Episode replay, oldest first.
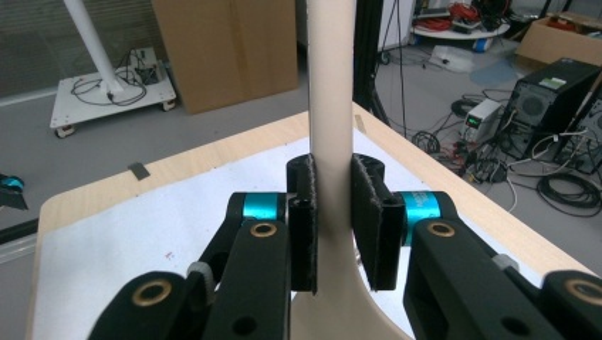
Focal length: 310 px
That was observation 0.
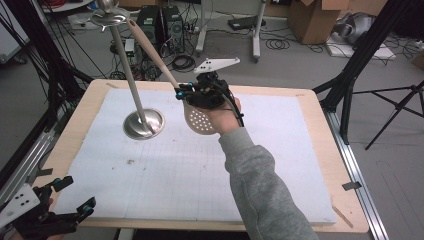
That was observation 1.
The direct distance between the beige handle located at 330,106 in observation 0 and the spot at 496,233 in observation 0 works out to 40.5 centimetres.
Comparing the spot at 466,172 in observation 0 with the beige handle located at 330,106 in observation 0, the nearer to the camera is the beige handle located at 330,106 in observation 0.
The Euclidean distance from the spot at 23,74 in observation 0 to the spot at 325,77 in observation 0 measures 276.6 centimetres.
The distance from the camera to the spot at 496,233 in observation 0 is 40.1 centimetres.
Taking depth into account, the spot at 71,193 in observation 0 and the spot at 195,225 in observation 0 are 24.9 centimetres apart.
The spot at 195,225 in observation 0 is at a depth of 41.6 centimetres.
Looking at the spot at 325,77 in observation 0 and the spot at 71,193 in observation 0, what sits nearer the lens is the spot at 325,77 in observation 0.
